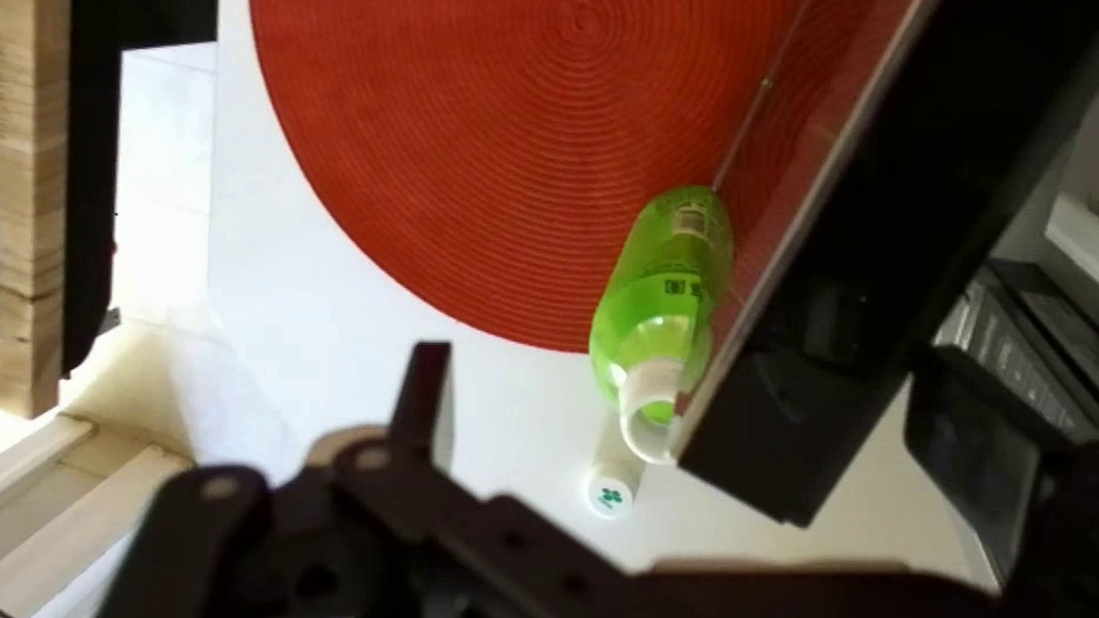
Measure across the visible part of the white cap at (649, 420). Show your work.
Physical size ≈ 3.3 cm
Edges: (647, 462), (652, 360)
Size in pixels = √((652 − 647)² + (462 − 360)²) = 102 px
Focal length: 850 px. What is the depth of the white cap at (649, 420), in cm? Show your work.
Depth = focal length × physical size / size in pixels = 850 × 3.3 / 102 = 27.5 cm
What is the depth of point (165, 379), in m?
1.540
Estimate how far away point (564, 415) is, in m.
0.512
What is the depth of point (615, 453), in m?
0.512
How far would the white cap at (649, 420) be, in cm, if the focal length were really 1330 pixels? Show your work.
Depth = focal length × physical size / size in pixels = 1330 × 3.3 / 102 = 43.0 cm
